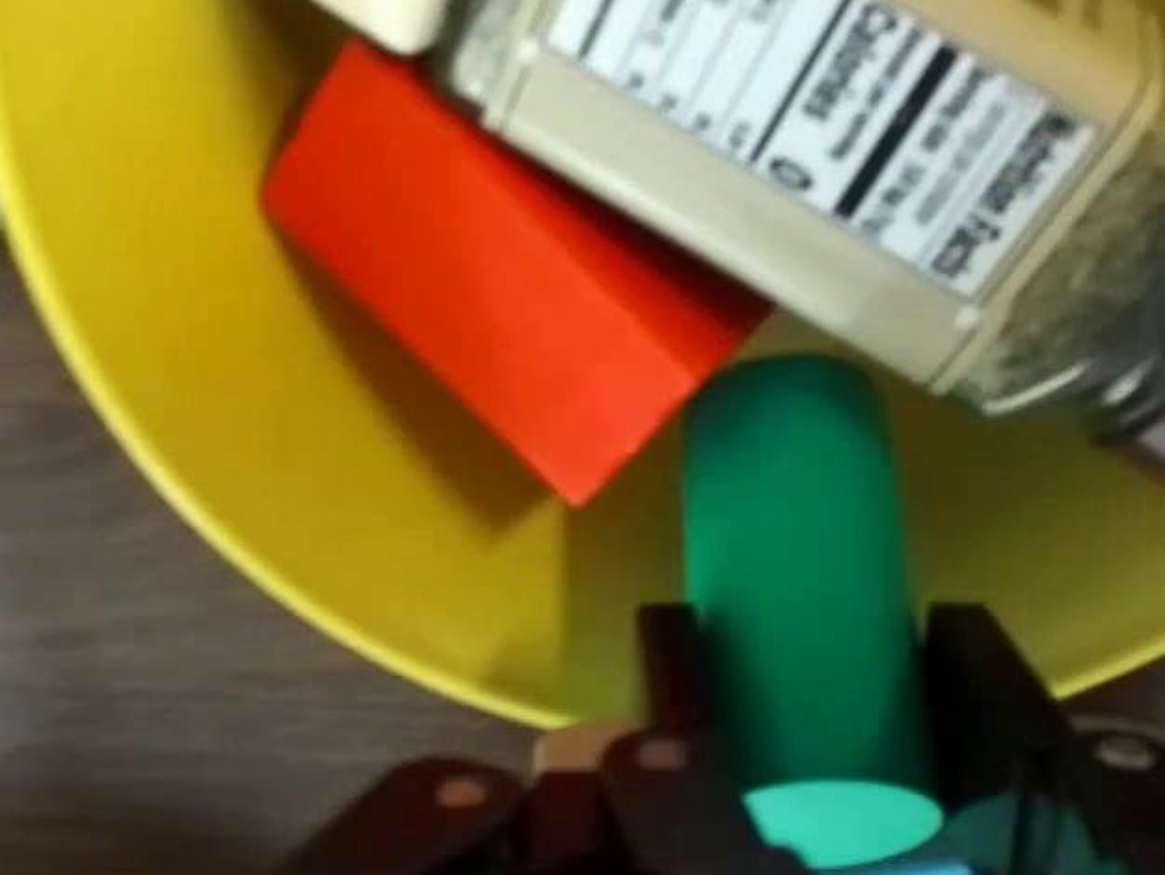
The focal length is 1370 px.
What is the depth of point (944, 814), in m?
0.15
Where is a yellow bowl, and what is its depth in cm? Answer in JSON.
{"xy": [389, 544], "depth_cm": 17.8}
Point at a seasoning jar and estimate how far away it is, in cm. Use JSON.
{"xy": [812, 64], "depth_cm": 13.8}
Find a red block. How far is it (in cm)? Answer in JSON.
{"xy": [555, 311], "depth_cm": 16.0}
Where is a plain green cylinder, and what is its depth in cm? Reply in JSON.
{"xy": [795, 520], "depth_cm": 16.3}
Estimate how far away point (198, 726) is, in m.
0.28
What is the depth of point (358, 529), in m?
0.17
